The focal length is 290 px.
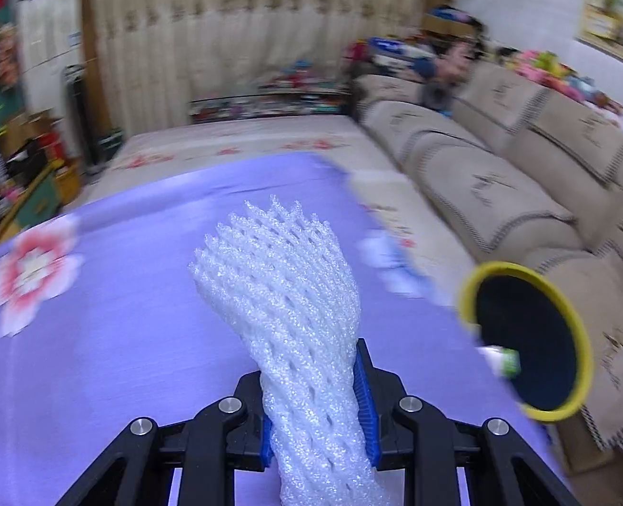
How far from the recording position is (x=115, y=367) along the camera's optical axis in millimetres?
178

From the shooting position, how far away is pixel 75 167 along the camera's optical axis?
159.2cm

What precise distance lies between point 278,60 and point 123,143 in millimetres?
1556

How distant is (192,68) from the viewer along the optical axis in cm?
206.2

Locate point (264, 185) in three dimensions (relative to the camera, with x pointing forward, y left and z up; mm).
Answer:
(336, 55, 80)

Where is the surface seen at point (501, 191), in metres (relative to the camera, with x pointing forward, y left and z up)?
(0.941, -0.724, 0.255)

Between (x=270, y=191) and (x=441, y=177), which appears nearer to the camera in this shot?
(x=270, y=191)

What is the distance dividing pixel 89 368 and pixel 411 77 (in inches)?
90.66

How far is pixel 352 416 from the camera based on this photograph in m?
0.070

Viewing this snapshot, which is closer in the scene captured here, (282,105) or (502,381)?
(502,381)

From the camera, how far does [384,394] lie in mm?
77

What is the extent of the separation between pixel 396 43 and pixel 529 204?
1.626m

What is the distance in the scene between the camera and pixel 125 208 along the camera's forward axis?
294 millimetres

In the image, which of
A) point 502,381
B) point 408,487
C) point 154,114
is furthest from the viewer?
point 154,114

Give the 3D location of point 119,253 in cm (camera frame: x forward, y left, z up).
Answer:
(26.0, 20.0, 0.3)

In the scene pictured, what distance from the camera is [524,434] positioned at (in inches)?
6.09

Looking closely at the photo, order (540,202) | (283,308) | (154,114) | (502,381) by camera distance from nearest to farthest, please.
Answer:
(283,308)
(502,381)
(540,202)
(154,114)

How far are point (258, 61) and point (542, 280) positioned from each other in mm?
2712

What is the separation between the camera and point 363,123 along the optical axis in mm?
1912

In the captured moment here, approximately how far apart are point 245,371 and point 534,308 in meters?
0.422

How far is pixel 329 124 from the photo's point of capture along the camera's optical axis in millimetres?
2040

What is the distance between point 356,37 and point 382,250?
2699 millimetres

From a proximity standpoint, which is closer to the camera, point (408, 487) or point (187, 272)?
point (408, 487)
